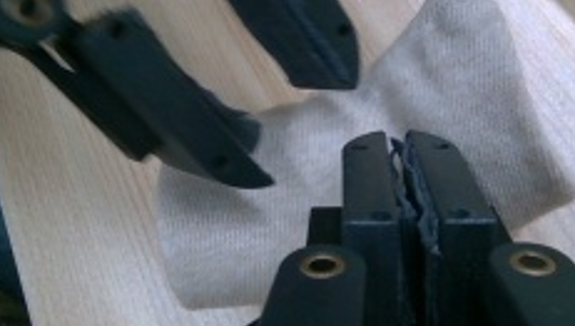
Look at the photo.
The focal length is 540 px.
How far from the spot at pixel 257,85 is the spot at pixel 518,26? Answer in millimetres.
Approximately 78 millimetres

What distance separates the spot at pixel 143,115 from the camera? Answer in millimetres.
Approximately 91 millimetres

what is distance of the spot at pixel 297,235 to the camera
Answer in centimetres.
Approximately 9.9 centimetres

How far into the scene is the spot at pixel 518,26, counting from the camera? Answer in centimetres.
Approximately 14.7 centimetres

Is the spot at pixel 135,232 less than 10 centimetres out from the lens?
No

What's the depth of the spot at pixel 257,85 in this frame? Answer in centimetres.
Approximately 16.2 centimetres

